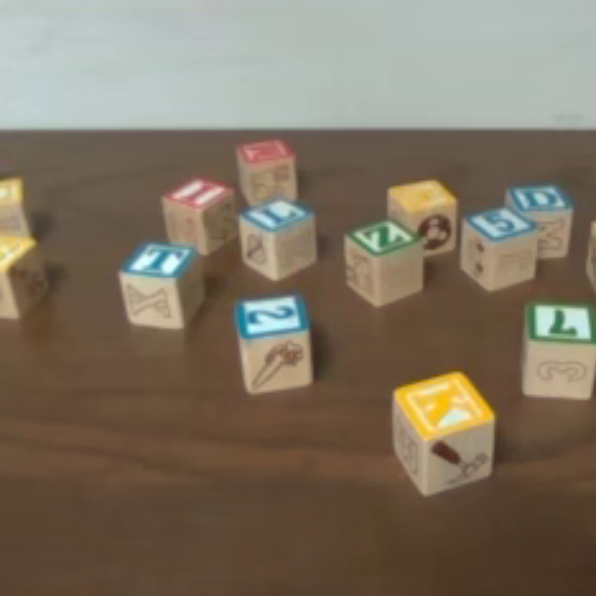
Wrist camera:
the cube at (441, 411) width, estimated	3.9 cm
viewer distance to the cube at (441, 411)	31.1 cm
